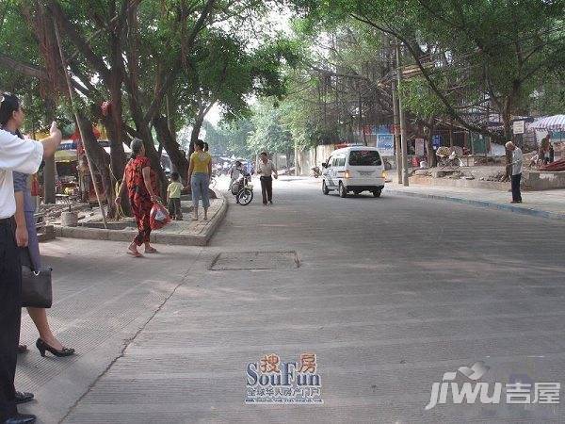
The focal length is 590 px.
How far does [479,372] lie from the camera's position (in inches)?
155

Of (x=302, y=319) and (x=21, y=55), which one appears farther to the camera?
(x=21, y=55)

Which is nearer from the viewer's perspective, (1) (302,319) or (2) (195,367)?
(2) (195,367)

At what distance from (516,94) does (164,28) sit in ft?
40.6

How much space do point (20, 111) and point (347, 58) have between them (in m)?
31.2

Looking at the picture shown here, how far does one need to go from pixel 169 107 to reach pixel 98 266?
13812 mm

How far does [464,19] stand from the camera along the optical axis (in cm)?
1711

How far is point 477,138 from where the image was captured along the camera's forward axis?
42.2m

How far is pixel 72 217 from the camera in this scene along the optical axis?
39.4 feet

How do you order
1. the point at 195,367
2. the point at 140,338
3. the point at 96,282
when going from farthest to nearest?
the point at 96,282 > the point at 140,338 > the point at 195,367

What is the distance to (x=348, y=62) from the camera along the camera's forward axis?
33.5 metres

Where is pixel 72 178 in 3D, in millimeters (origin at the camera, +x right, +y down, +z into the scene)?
(-9137, -1451, 25719)

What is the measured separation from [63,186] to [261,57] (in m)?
9.75

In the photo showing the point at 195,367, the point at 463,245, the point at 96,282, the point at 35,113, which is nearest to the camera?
the point at 195,367

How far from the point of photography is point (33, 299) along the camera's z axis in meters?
4.03

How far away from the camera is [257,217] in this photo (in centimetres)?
1545

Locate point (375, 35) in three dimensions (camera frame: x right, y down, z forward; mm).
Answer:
(4049, -7708, 25859)

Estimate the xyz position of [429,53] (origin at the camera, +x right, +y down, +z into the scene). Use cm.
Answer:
(687, -740, 2761)

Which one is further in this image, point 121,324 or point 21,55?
point 21,55

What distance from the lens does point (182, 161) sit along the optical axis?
21.8 m

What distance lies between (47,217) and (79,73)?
14.9 ft

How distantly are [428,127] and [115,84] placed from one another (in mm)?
23368

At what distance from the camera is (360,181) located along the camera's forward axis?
2167cm
